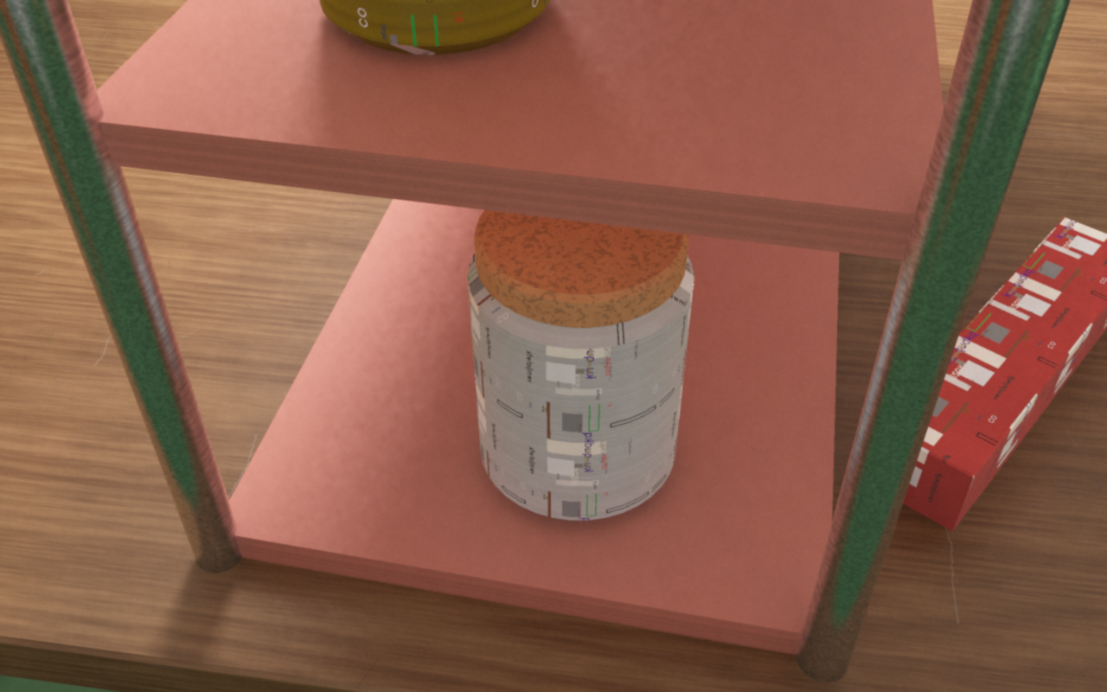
Prompt: Let me know the depth of the box seen at (1011, 368). Answer in centimeters.
Response: 48.4 centimeters

Prompt: Give me the direct distance from the box seen at (1011, 368) to the jar seen at (578, 360). Answer in centimeters.
Response: 21.9 centimeters

Prompt: What's the distance from my viewpoint to the spot at pixel (758, 604) (centimeters)?
Response: 42.0 centimeters

Prompt: Please report the distance between the lens and the spot at pixel (886, 672). Answer in centimeters.
Response: 41.5 centimeters

